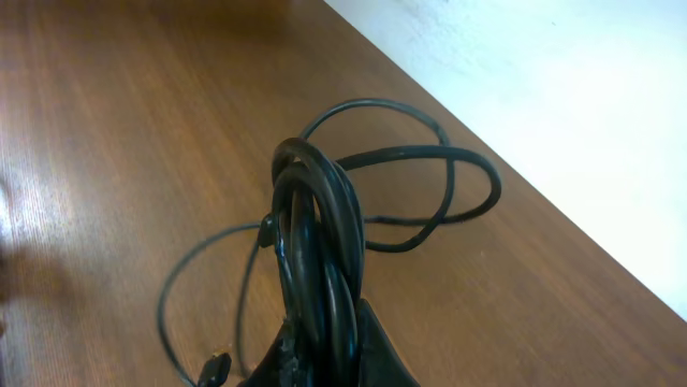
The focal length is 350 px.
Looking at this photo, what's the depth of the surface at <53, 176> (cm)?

46.5 centimeters.

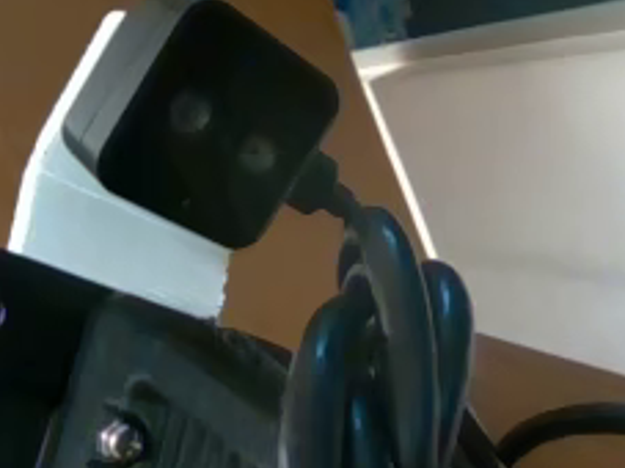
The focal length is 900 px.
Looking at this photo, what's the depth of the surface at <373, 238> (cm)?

9.8 centimeters.

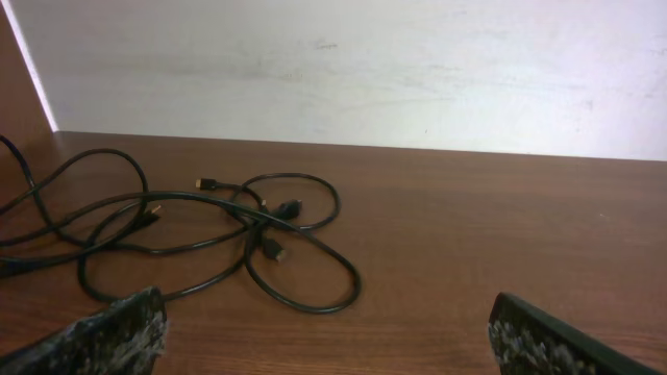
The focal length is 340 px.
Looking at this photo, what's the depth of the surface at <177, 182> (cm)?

49.2 centimeters.

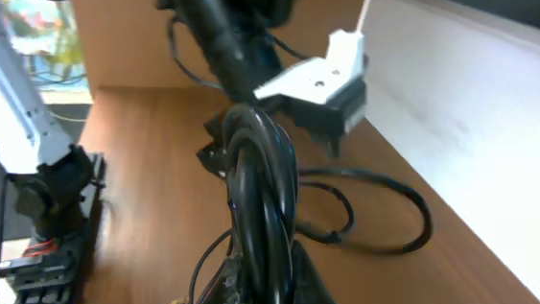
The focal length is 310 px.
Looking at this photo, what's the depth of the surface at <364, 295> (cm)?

50.7 centimeters.

